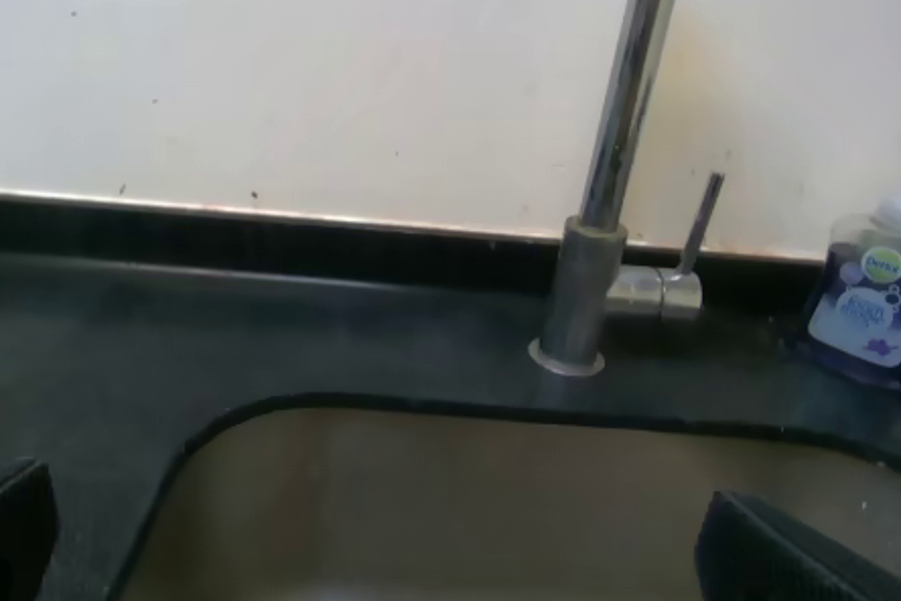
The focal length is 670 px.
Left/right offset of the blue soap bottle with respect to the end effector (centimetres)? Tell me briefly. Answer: Best guess: 30.7cm to the right.
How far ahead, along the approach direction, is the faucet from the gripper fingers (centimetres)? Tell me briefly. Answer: Around 26.7cm to go.
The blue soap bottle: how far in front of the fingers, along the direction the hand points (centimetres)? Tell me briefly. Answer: Around 28.4cm forward.
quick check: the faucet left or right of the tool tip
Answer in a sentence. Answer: For the faucet, it's right.
